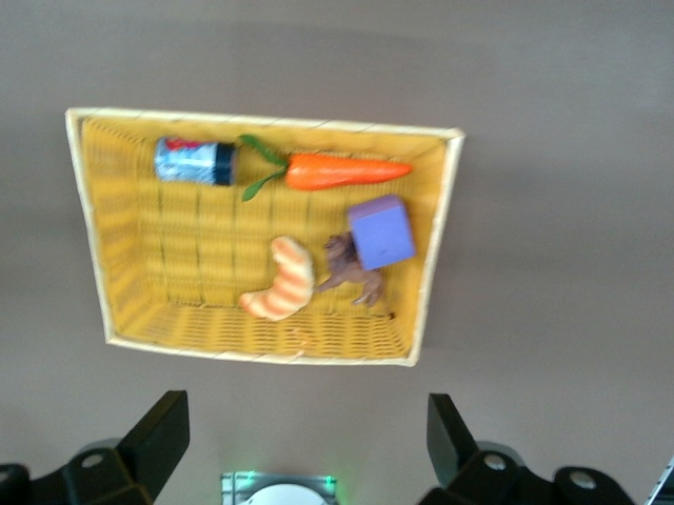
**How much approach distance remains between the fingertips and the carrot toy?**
Counting only the direction the gripper points, the carrot toy is ahead of the jaw tips by 29.6 cm.

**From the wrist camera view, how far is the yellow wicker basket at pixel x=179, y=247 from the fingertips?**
The yellow wicker basket sits 40.1 cm from the gripper's fingertips.

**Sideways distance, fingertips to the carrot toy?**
The side offset from the fingertips to the carrot toy works out to 2.1 cm to the left.

